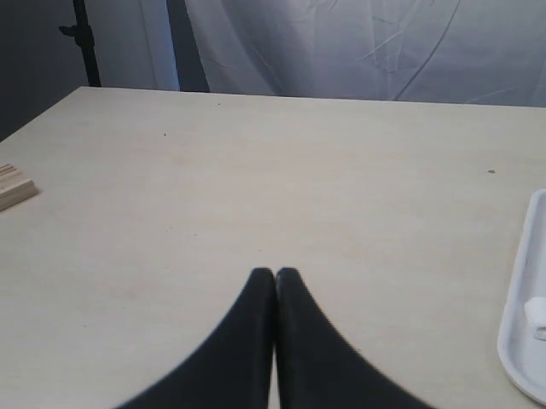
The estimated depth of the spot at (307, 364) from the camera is 7.1 centimetres.
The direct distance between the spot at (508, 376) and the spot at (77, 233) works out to 37.3 centimetres.
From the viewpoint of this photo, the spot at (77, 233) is 40.6 centimetres away.
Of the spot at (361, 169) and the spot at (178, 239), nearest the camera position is the spot at (178, 239).
